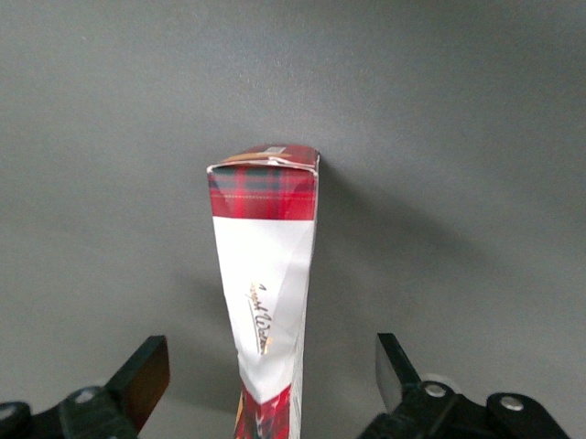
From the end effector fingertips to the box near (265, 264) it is 5.0 cm.
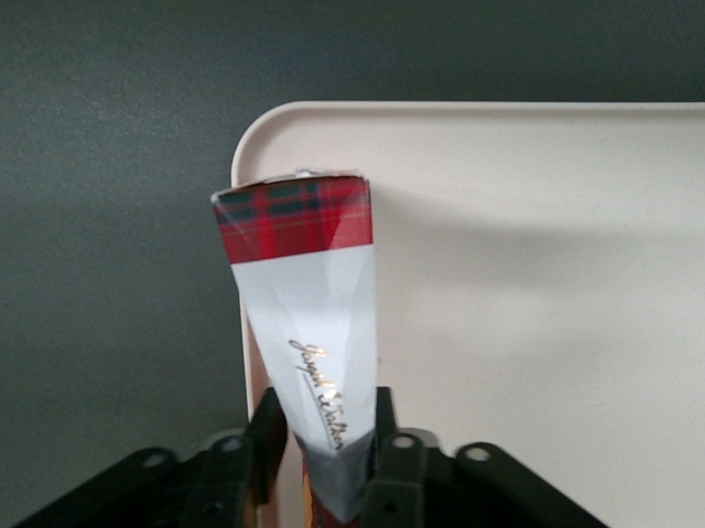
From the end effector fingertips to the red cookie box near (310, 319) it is 6.7 cm.
